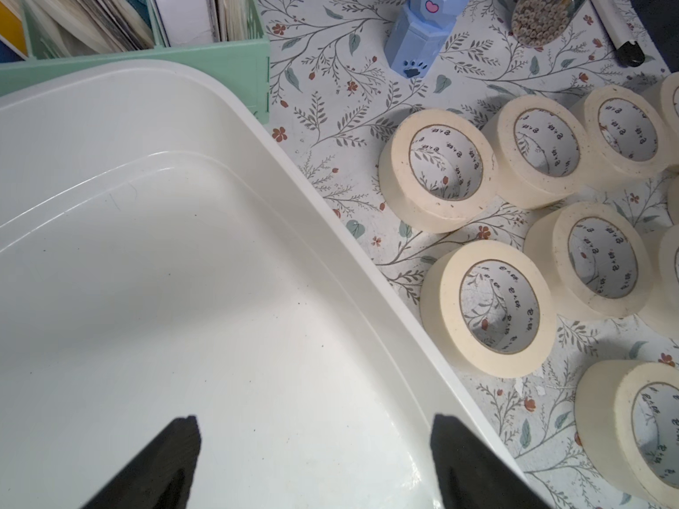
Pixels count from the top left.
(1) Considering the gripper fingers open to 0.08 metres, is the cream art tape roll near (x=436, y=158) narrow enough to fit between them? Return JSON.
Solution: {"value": false}
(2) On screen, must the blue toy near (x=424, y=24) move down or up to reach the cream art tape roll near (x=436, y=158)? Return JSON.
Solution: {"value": "down"}
